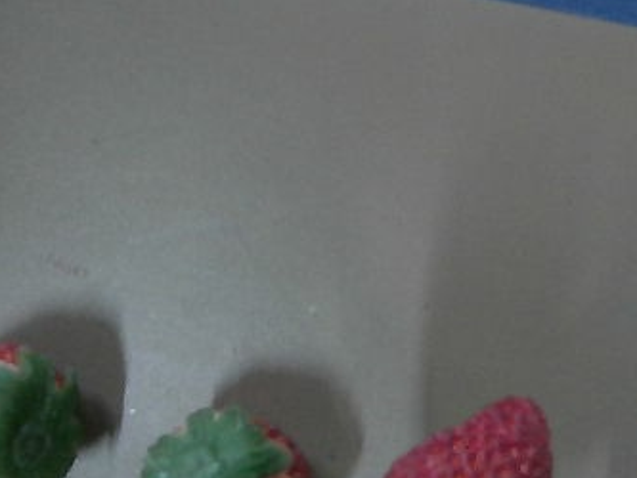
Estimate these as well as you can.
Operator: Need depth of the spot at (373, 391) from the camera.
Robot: 6.9 in
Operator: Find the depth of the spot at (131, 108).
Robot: 6.9 in
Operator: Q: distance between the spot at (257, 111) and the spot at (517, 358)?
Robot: 2.7 in
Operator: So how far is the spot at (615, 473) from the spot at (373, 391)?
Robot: 2.0 in
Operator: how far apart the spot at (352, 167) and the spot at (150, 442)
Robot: 2.7 in
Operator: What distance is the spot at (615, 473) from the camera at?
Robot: 6.7 in
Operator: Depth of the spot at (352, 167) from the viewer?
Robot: 6.7 in
